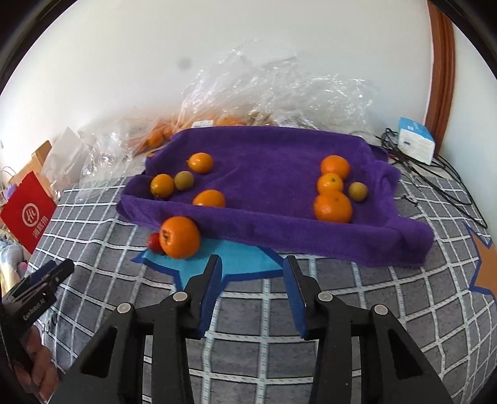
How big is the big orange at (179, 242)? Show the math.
True span ~ 4.0 cm
Endpoints: (179, 216), (179, 259)
Apparent span = 259 - 216 = 43 px
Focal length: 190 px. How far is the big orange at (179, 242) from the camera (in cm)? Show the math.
Distance from the camera = focal length * true span / apparent span = 190 * 4.0 / 43 = 17.7 cm
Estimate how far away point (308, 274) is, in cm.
16.1
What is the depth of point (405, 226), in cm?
13.6
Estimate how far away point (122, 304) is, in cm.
6.3
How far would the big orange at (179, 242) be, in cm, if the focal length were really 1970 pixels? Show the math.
Distance from the camera = focal length * true span / apparent span = 1970 * 4.0 / 43 = 183.3 cm
